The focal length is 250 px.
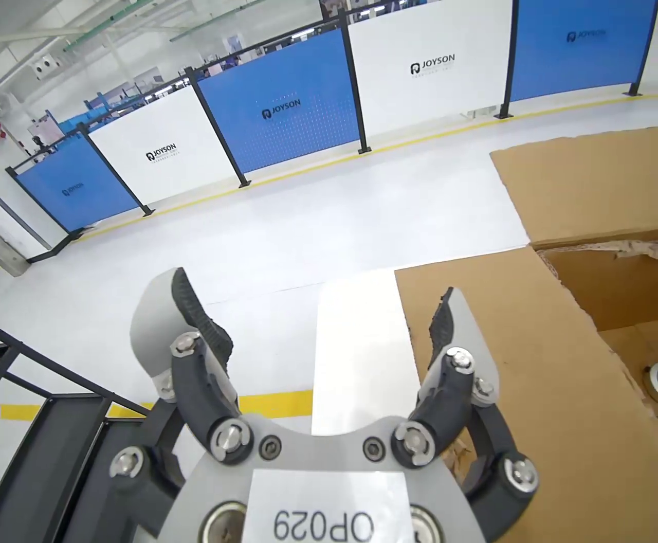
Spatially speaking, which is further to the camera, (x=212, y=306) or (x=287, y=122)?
(x=287, y=122)

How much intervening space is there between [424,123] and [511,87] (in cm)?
83.3

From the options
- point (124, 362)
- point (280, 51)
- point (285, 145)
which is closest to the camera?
point (124, 362)

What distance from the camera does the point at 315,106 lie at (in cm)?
235.7

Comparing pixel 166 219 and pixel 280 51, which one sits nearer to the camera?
pixel 280 51

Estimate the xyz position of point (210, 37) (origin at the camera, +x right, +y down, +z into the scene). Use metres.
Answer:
(-1.562, -3.435, 3.282)

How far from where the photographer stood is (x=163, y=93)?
7.517 ft

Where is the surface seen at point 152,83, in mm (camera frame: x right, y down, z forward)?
(-2579, -3000, 3553)

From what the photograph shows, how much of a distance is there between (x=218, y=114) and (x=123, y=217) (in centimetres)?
205.4

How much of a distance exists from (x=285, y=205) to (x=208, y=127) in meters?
1.279

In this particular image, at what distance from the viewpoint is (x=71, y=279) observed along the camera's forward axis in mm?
2429

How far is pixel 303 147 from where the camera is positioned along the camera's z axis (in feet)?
8.694

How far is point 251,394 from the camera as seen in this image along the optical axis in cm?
108.1

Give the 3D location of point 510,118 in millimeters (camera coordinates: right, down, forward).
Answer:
(1878, -1564, 2267)

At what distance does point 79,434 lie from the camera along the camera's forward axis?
2.373ft

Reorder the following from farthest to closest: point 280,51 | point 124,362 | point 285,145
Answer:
point 285,145, point 280,51, point 124,362

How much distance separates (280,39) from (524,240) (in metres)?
2.471

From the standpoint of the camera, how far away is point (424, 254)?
135.6 centimetres

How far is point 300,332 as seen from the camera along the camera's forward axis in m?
1.234

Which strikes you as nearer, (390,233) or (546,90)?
(390,233)

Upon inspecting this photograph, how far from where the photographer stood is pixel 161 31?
319.7 cm

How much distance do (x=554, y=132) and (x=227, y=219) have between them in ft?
9.676

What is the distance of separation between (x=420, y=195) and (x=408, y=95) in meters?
1.280
